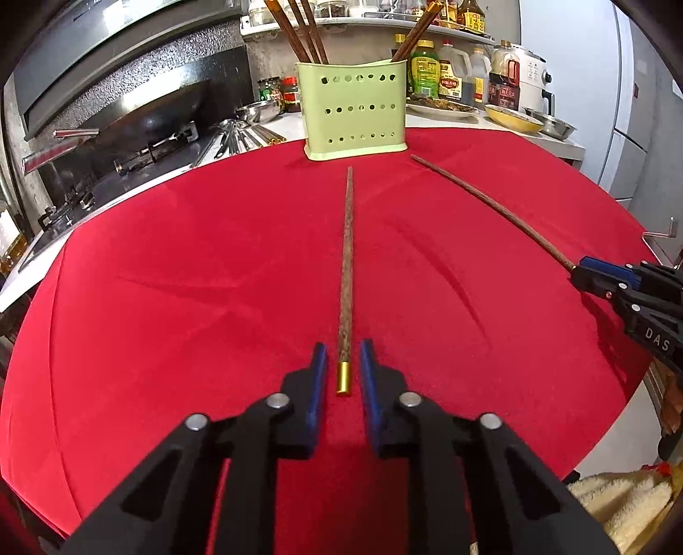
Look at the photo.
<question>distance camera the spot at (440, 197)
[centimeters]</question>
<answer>roughly 23.1 cm</answer>
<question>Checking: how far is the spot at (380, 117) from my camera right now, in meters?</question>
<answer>roughly 0.286 m</answer>
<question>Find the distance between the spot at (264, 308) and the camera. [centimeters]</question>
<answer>roughly 15.8 cm</answer>
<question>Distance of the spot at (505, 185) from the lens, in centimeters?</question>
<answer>roughly 25.3 cm</answer>
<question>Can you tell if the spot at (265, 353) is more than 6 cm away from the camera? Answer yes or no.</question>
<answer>yes</answer>
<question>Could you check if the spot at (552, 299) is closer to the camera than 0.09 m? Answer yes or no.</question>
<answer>no</answer>
